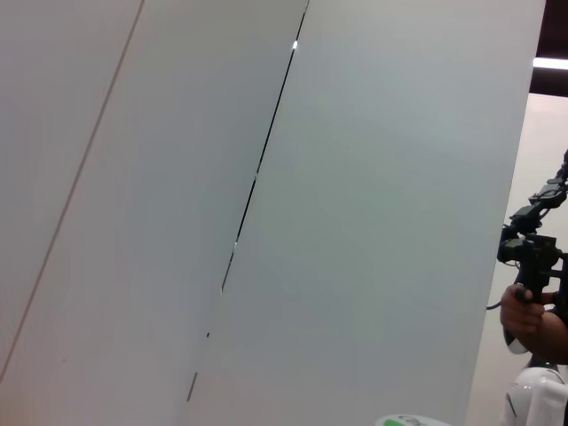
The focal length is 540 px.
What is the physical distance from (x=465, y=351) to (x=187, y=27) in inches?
22.64

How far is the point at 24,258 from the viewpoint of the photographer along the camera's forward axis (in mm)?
463

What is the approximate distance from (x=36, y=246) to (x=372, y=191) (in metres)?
0.524

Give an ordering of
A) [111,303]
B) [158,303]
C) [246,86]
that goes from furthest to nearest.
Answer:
[246,86] > [158,303] > [111,303]

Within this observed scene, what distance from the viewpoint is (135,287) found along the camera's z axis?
628mm

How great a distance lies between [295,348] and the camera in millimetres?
816

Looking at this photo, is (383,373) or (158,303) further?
(383,373)

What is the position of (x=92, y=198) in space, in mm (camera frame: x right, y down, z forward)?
(-180, -17, 528)

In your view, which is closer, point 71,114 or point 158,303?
point 71,114

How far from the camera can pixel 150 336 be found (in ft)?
2.246

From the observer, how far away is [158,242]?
653 mm

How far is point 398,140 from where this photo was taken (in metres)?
0.862

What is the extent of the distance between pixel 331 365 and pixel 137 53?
0.512 m

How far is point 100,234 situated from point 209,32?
288 mm

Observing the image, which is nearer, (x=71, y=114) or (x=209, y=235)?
(x=71, y=114)

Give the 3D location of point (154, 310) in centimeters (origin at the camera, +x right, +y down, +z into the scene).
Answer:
(-15.4, 11.9, 68.0)

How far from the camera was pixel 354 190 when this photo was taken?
855mm

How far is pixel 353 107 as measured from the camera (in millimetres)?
886

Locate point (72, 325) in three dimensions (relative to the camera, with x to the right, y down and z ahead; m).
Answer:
(-0.203, 0.109, 0.538)

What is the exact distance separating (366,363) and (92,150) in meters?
0.499

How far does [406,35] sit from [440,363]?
1.717 feet

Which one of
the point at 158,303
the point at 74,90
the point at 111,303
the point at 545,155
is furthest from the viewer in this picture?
the point at 545,155

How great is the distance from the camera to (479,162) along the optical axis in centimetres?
83.6
